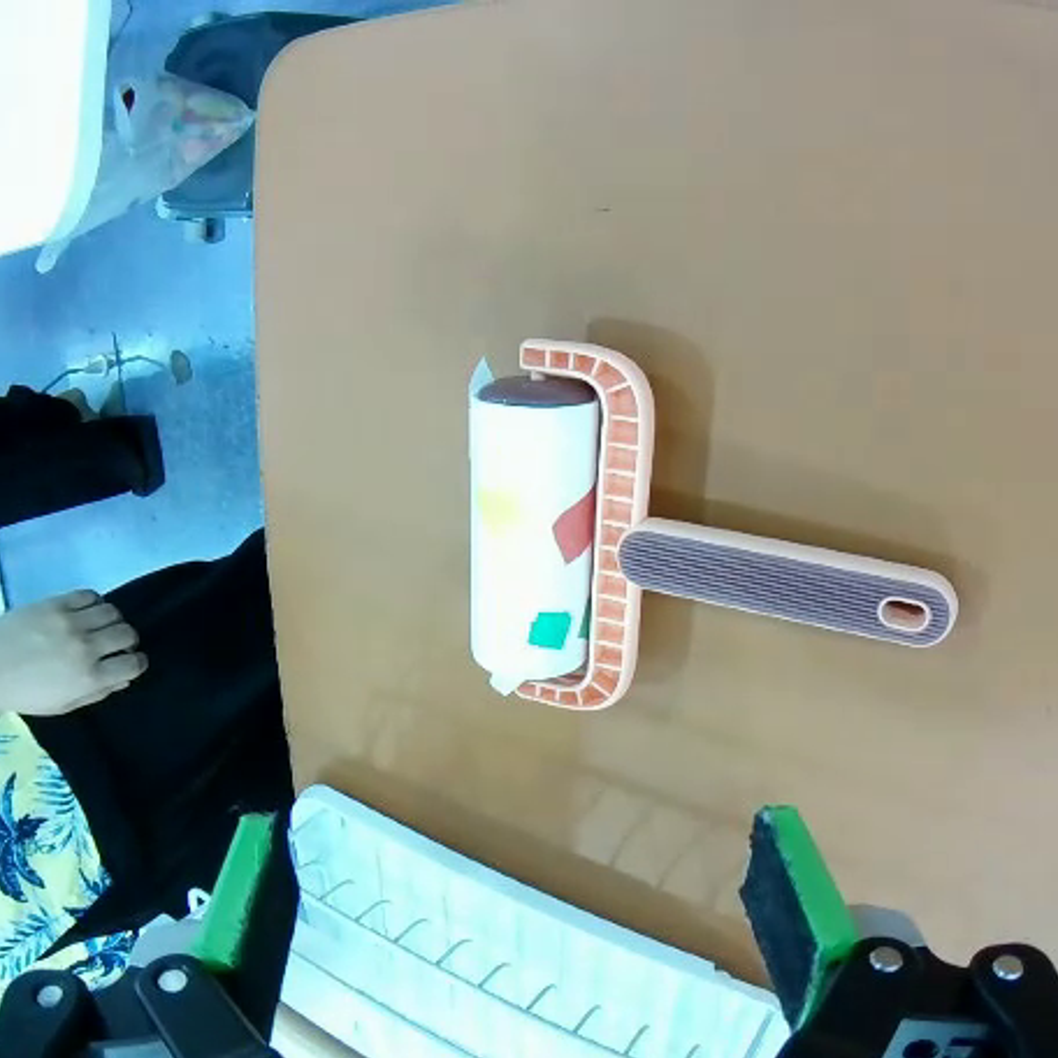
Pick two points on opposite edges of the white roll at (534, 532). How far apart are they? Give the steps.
Real size ≈ 10.4 cm
Edges: (534, 381), (534, 678)
Size in pixels = 678 - 381 = 297 px
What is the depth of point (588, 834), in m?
0.387
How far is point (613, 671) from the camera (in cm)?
30.2
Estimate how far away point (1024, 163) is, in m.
0.193
